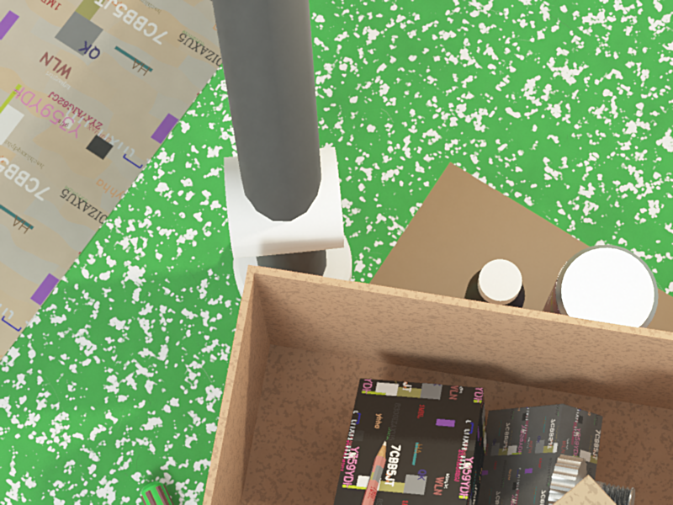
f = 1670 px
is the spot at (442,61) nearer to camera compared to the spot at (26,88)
yes
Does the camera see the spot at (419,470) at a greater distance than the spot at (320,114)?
no
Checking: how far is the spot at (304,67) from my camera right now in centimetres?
96
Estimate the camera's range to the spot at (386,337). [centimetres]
121
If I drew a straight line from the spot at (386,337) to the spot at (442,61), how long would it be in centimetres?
27
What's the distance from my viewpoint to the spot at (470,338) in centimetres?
117
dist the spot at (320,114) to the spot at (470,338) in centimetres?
28
